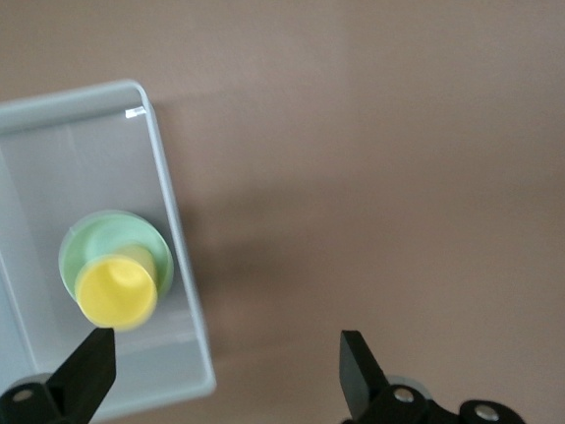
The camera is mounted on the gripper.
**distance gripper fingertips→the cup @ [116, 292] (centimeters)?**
Close to 27.8cm.

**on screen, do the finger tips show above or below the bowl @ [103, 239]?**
The finger tips appear below the bowl @ [103, 239] in the shot.

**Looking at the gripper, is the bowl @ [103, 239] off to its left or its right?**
The answer is left.

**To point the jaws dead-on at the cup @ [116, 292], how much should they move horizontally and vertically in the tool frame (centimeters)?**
It's 13.6cm to the left and 6.5cm down.

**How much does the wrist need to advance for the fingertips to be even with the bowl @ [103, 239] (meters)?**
Close to 0.289m.

